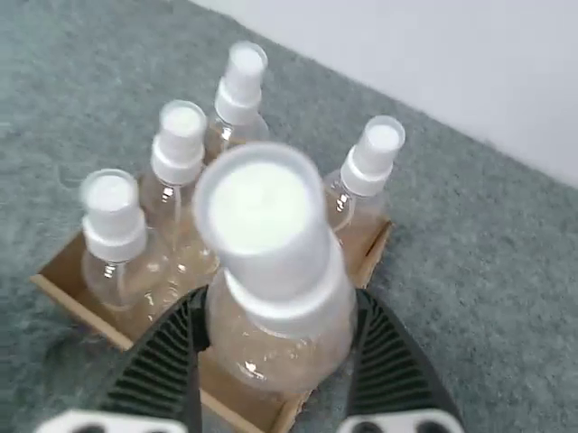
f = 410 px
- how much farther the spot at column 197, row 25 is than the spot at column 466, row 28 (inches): 4.1
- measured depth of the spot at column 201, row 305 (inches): 4.7
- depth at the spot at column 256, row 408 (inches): 9.5
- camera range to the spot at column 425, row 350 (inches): 11.0
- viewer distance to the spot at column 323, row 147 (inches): 14.4
